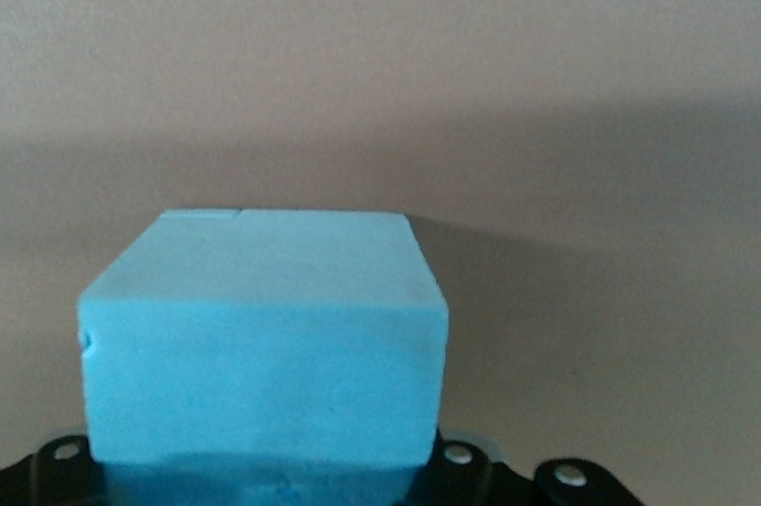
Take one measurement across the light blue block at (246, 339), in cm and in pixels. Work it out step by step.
Physical span ≈ 6.1 cm
Edge pixels: (81, 339), (446, 339)
Span in the image = 446 - 81 = 365 px
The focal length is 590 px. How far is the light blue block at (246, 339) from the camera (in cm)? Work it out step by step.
Depth = focal length × physical span / span in the image = 590 × 6.1 / 365 = 9.9 cm
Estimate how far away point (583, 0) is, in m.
0.14
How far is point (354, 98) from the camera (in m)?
0.14
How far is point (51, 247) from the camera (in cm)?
15.5
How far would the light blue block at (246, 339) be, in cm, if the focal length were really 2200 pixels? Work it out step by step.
Depth = focal length × physical span / span in the image = 2200 × 6.1 / 365 = 36.8 cm
